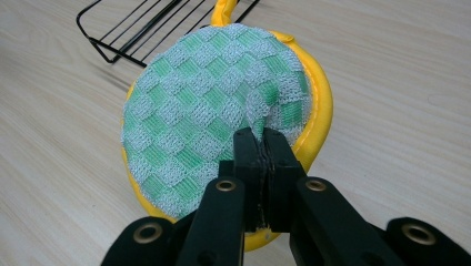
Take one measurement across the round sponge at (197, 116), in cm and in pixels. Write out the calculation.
Physical size ≈ 10.1 cm
Opposite edges: (129, 163), (292, 53)
Size in pixels = √((292 − 129)² + (163 − 53)²) = 197 px
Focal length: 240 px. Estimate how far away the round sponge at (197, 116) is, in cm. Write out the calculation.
Distance from the camera = focal length × physical size ÷ size in pixels = 240 × 10.1 ÷ 197 = 12.3 cm
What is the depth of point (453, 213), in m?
0.18
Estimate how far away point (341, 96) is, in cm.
24.5
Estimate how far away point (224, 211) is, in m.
0.06
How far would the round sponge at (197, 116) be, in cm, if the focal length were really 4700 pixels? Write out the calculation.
Distance from the camera = focal length × physical size ÷ size in pixels = 4700 × 10.1 ÷ 197 = 241.0 cm
